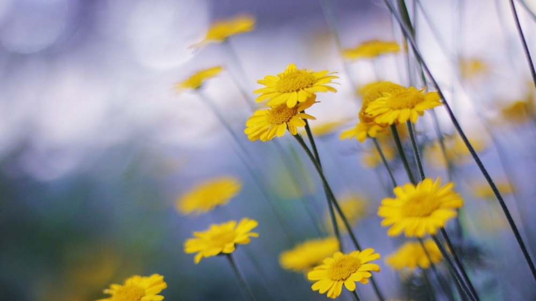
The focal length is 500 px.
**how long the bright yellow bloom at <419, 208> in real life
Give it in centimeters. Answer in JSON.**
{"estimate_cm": 3.2}

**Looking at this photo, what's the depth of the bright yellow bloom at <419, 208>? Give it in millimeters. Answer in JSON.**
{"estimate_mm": 194}

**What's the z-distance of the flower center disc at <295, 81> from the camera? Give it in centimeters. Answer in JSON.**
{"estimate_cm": 21.9}

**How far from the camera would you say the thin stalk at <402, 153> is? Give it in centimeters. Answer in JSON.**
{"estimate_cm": 22.0}

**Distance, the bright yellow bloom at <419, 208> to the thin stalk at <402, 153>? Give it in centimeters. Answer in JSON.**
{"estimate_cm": 3.3}

